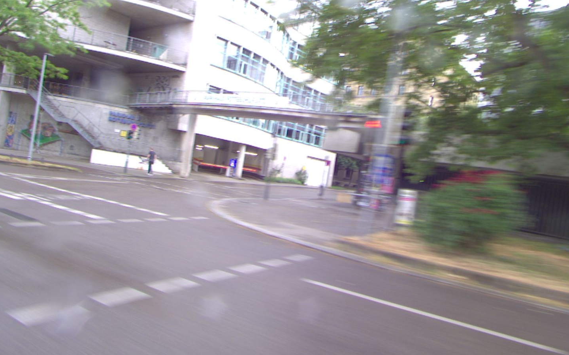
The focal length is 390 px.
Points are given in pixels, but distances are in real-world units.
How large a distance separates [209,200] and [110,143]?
2036 centimetres

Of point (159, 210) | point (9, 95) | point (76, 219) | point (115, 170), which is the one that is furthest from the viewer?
point (9, 95)

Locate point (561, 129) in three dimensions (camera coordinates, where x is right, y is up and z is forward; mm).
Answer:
(10444, 1746, 14362)

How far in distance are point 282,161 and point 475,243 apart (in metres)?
38.7

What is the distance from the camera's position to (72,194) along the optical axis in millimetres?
12453

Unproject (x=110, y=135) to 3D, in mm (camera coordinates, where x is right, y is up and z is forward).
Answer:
(-14365, 3402, 32731)

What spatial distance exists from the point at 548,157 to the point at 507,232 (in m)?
11.9

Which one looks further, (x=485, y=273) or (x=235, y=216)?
(x=235, y=216)

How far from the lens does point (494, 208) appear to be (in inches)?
312

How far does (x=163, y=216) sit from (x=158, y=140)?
83.5 feet

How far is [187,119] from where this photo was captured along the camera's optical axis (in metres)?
33.6

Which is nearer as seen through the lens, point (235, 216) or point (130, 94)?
point (235, 216)

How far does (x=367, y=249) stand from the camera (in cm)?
792

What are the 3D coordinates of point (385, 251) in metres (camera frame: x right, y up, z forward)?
(2.01, -1.43, 7.71)

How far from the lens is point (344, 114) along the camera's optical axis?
2003 centimetres

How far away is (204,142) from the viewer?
49173mm

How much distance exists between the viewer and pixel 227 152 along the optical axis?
1974 inches

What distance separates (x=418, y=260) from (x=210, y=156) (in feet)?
163

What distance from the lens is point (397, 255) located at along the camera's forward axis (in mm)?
7530

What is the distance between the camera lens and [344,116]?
20029 mm

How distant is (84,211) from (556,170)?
18.1 metres

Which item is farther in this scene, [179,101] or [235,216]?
[179,101]

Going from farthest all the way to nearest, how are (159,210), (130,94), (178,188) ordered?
1. (130,94)
2. (178,188)
3. (159,210)
